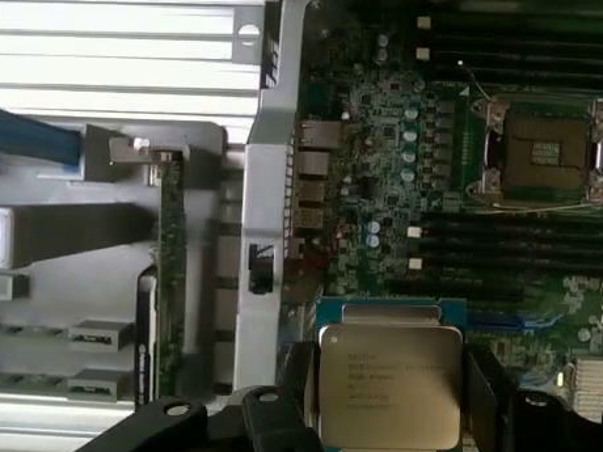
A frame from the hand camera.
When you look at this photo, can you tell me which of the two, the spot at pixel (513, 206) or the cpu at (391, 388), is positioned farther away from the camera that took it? the spot at pixel (513, 206)
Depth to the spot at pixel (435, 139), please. 33.8 centimetres
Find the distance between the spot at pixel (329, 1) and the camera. 25.0 centimetres
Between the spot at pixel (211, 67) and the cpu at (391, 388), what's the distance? 30.3 centimetres
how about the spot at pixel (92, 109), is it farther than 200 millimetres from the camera yes
